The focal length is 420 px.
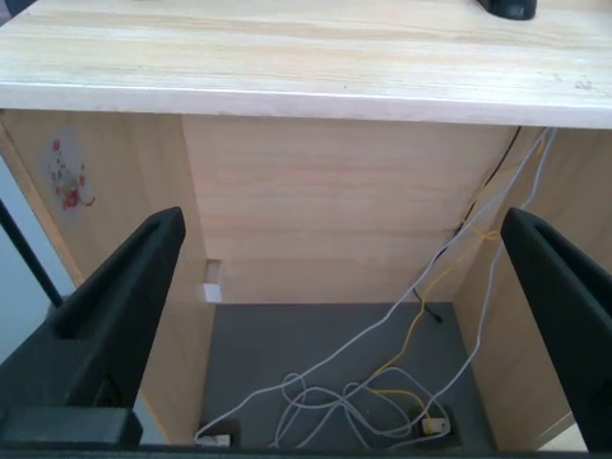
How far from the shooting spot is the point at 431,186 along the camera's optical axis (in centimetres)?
99.8

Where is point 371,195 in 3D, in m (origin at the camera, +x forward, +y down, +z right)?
(1.010, -0.078, 0.154)

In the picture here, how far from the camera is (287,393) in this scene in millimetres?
1135

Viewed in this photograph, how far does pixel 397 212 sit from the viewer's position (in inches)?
41.46

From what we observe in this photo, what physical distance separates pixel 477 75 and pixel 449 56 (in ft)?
0.117

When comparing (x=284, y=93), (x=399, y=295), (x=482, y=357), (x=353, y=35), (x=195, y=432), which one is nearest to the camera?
(x=284, y=93)

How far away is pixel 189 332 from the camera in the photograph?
93.1 centimetres

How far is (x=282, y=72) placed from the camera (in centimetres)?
29.7

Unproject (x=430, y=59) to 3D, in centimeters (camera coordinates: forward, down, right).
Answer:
(33.4, -13.2, 9.6)

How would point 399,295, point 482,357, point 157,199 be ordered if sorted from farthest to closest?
point 399,295, point 482,357, point 157,199

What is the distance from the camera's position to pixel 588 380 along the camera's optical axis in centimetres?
9.2

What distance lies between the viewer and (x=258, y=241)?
110.4 centimetres

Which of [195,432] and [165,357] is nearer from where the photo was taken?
[165,357]

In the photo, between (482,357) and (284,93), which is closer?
(284,93)

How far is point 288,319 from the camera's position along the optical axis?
1274 mm

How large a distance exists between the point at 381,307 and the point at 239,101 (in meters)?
1.116

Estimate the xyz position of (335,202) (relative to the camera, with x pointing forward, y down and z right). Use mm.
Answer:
(1019, -64, 71)

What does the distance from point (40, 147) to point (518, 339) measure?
99.2 cm

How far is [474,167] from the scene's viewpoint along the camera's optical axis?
96.5 centimetres

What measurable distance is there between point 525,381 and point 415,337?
1.138 feet

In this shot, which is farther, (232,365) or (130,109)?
(232,365)

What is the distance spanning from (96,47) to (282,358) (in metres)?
1.011

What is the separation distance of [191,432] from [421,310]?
725 millimetres
